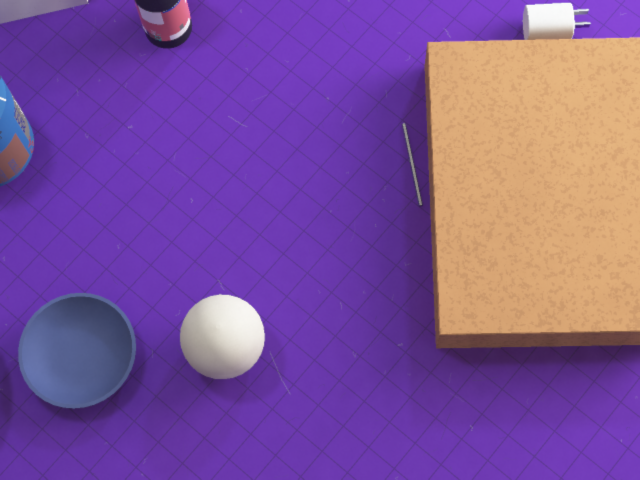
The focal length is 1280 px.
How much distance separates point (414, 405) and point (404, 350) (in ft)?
0.15

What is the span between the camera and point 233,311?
3.254 ft

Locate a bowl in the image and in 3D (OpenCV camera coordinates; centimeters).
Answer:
(77, 350), at (-19.7, 9.0, 104.5)

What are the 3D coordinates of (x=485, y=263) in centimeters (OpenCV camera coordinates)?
(13.1, 1.9, 101.6)

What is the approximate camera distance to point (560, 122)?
1.05 metres

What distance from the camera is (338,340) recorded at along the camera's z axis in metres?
1.05

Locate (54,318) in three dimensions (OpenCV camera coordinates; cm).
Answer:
(-21.7, 6.4, 104.8)

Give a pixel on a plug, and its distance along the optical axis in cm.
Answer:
(551, 21), 109.8 cm

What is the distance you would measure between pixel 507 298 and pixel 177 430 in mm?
283

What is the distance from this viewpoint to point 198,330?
98.7 centimetres

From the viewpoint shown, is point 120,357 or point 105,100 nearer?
point 120,357

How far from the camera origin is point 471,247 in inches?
40.18

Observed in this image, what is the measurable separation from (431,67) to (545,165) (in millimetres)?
126

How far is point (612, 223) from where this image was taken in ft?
3.36

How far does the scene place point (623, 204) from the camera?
1029 mm

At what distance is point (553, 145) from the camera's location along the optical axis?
3.431ft

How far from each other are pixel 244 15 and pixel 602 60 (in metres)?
0.32

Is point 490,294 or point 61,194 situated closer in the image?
point 490,294
